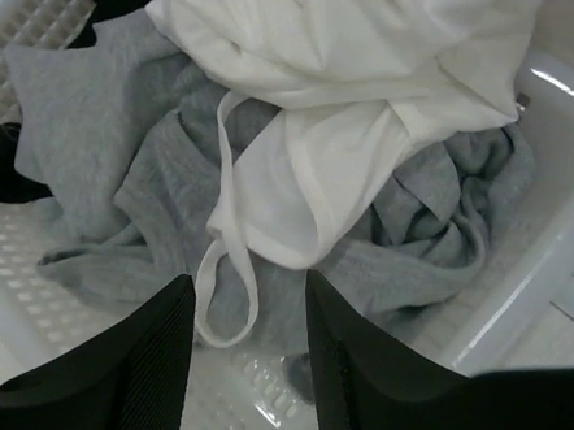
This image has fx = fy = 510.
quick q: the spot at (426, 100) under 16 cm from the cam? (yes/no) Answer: no
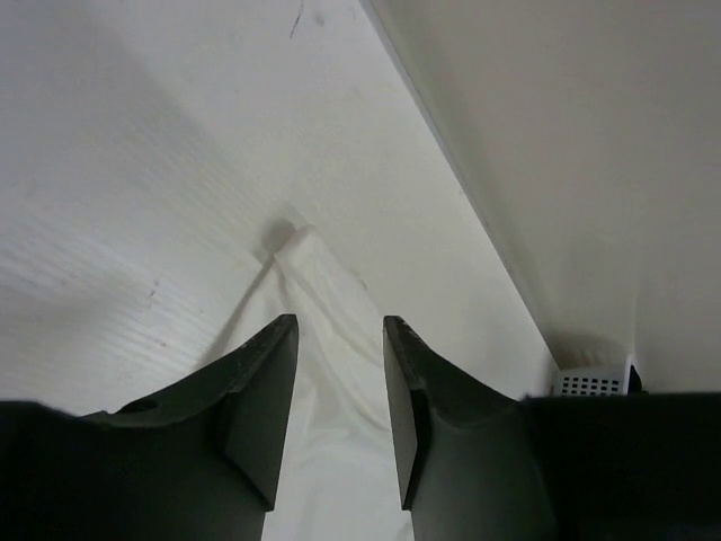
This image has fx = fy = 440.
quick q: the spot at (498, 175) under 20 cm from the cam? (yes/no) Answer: no
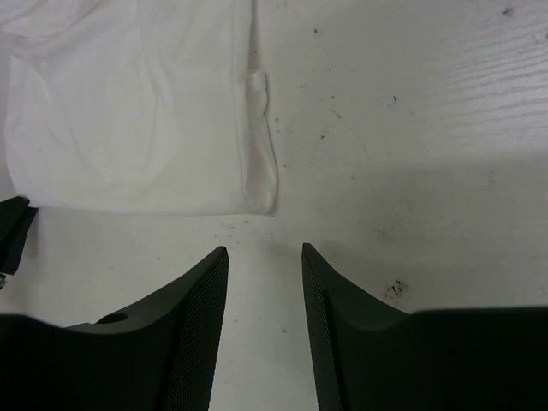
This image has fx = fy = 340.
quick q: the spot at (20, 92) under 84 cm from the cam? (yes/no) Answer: yes
